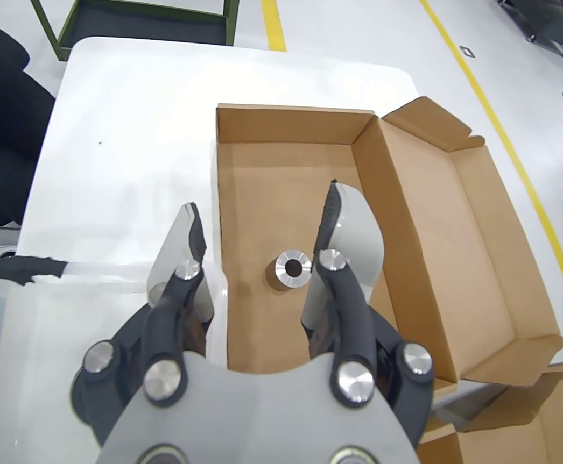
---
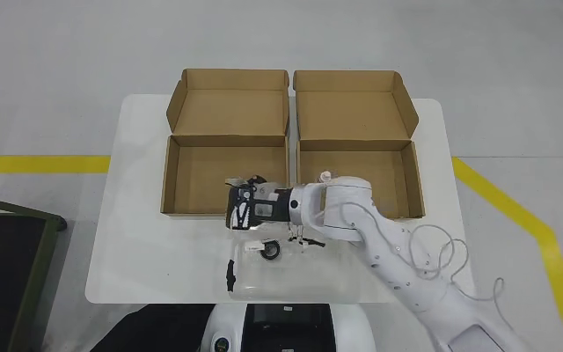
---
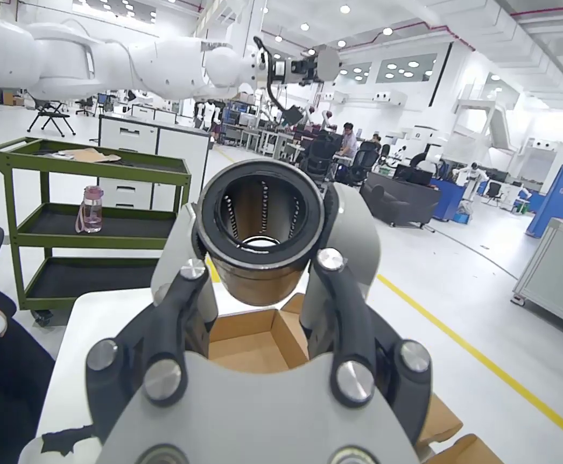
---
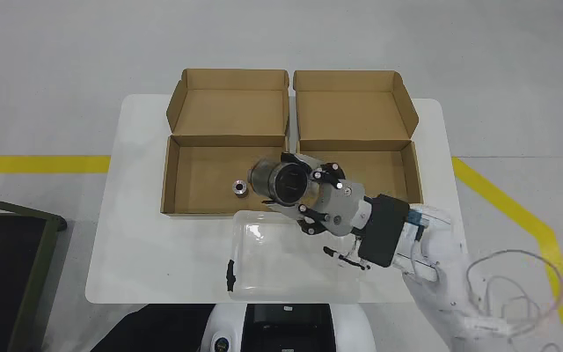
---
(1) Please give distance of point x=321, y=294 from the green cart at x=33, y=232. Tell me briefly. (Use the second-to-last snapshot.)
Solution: 138.8 centimetres
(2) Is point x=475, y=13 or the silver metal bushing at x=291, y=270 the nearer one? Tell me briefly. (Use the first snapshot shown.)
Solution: Should be the silver metal bushing at x=291, y=270.
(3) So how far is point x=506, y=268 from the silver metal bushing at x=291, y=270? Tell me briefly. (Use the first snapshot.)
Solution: About 34.4 centimetres apart.
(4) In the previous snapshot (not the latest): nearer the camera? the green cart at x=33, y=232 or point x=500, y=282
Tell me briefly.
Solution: The green cart at x=33, y=232 is nearer.
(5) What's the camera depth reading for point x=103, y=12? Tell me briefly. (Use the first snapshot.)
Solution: The camera is 91.9 centimetres from point x=103, y=12.
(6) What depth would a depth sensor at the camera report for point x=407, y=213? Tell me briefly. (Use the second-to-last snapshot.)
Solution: Point x=407, y=213 sits about 340.9 centimetres away.
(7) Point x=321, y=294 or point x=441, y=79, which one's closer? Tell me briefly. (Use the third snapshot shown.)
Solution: Looks like point x=321, y=294.
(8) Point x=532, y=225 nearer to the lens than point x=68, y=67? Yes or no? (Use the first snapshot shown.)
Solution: no
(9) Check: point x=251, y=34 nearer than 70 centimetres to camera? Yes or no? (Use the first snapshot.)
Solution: no
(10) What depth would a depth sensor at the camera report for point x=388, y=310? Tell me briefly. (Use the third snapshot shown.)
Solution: Maybe 178.8 centimetres.
